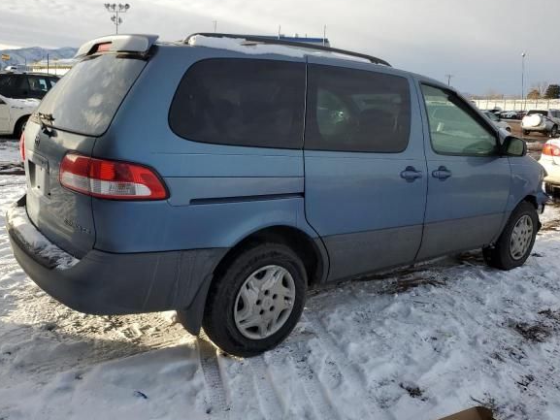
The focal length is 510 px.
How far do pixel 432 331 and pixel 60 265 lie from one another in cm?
244

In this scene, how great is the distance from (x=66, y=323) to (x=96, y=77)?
1647 millimetres

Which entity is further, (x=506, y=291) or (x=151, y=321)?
(x=506, y=291)

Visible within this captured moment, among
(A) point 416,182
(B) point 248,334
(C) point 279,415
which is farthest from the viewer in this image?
(A) point 416,182

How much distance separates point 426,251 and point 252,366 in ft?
5.85

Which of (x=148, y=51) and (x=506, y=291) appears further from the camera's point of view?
(x=506, y=291)

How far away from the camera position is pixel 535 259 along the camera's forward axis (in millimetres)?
5335

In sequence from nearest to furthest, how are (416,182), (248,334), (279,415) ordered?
(279,415)
(248,334)
(416,182)

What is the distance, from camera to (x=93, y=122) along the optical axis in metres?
2.64

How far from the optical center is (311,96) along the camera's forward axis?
3159mm

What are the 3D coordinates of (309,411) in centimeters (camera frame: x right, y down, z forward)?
(15, 103, 260)

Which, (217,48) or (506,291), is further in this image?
(506,291)

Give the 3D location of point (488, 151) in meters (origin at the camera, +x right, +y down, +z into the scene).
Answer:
(1.82, -0.51, 4.45)

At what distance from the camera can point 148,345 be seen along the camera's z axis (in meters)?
3.17

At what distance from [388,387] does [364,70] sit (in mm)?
2086

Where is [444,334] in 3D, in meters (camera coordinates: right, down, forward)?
(1.13, 0.85, 3.50)

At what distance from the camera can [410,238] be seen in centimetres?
381

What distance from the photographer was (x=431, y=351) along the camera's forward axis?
3.25 m

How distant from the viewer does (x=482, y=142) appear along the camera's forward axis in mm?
4417

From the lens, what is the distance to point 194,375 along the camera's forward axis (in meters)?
2.84

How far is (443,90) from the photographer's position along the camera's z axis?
4.18 m

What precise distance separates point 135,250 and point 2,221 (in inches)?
152

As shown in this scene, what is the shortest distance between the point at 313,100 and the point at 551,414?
86.3 inches
